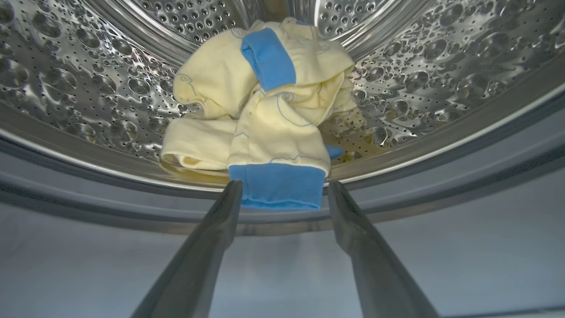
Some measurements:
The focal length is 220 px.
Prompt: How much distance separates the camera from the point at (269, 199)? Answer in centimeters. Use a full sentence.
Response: As far as I can tell, the point at (269, 199) is 15.9cm from the camera.

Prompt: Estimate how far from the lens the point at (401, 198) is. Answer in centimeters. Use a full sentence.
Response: From where the picture was taken, the point at (401, 198) is about 13.9cm away.

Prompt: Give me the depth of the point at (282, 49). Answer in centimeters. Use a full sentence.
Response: From where the picture was taken, the point at (282, 49) is about 22.6cm away.

